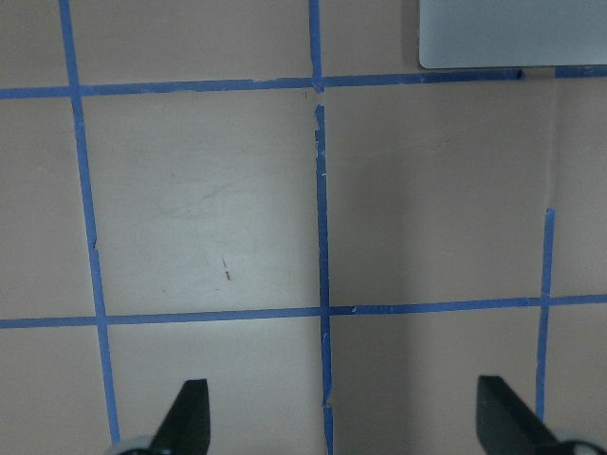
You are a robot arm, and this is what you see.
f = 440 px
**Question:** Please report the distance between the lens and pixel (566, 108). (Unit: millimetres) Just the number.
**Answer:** 446

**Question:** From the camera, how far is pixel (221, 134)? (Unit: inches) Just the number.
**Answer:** 17.5

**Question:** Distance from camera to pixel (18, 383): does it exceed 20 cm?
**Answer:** yes

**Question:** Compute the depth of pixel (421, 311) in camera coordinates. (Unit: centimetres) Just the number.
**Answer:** 48.3

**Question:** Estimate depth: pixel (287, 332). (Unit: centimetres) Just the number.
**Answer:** 48.4

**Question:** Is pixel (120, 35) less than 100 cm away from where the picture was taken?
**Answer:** yes

